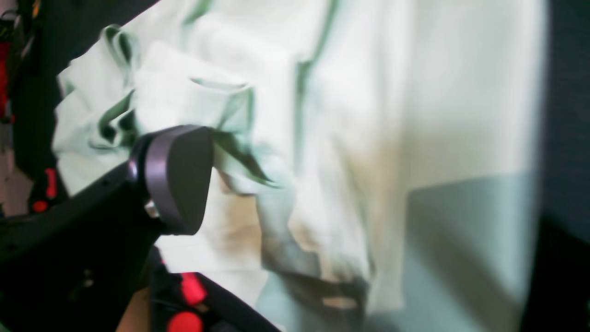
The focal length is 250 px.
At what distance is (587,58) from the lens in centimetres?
7.1
